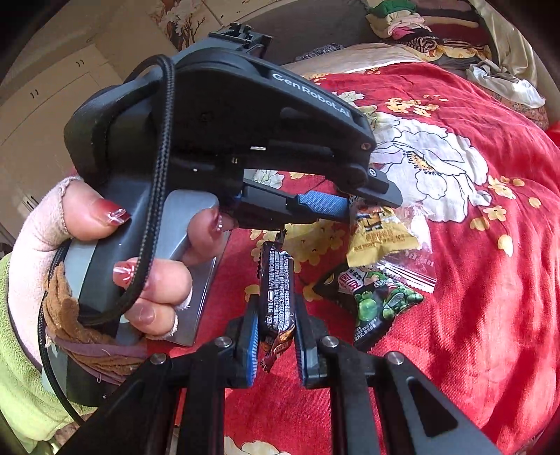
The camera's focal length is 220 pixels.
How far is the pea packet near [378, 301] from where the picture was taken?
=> 10.9 cm
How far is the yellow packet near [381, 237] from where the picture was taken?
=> 10.9 cm
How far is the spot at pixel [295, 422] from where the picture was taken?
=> 10.1 cm
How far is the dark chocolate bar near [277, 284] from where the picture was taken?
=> 10.5 cm
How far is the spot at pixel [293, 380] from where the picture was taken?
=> 12.2 cm
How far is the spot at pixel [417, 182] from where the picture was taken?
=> 15.3 cm
